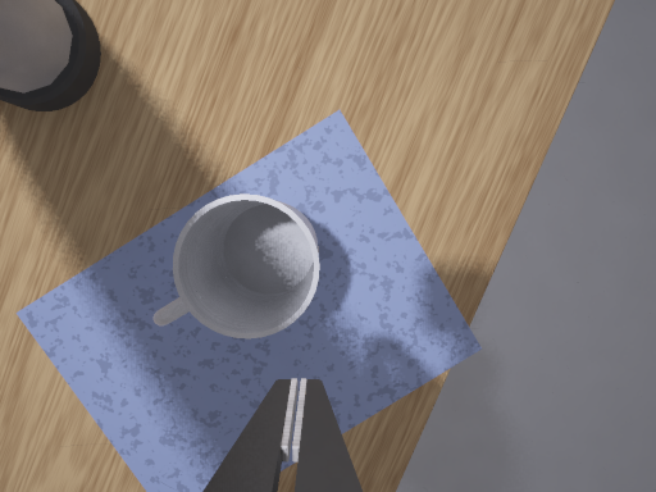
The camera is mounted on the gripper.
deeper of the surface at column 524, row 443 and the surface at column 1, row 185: The surface at column 524, row 443
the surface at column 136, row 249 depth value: 11.3 inches
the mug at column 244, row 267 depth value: 11.4 inches
